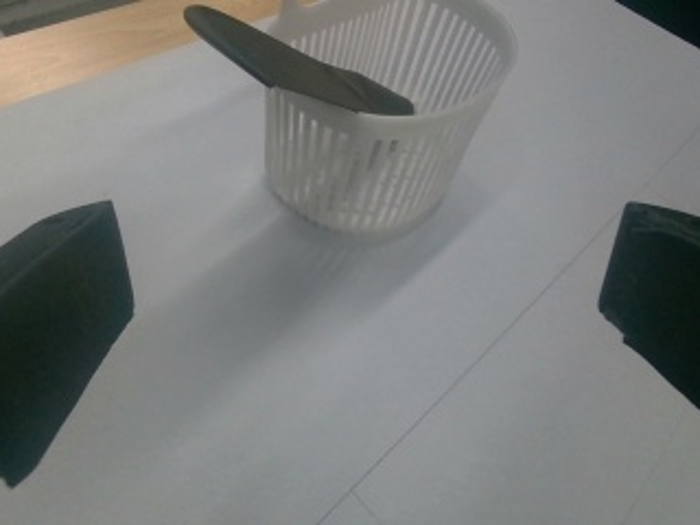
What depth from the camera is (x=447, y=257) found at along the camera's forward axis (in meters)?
0.282

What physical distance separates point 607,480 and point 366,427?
117 millimetres

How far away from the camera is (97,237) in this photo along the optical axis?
7.5cm

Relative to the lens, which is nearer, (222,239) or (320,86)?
(320,86)

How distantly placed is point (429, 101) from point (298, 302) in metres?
0.164

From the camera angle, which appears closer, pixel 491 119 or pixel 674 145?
pixel 491 119

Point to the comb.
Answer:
(292, 68)

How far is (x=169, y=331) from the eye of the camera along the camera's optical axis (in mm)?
225

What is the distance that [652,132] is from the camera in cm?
39.2

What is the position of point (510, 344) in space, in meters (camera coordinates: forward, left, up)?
(0.256, -0.086, -0.044)

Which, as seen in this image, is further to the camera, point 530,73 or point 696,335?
point 530,73

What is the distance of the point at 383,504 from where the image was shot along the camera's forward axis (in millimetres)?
202

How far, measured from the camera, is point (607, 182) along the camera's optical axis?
346 mm

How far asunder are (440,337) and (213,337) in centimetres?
11.6

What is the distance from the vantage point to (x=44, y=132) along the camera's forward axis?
0.913 feet

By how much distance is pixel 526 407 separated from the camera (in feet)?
0.781

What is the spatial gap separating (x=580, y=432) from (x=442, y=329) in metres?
0.082

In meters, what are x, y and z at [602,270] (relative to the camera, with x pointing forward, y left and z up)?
(0.298, -0.157, -0.005)
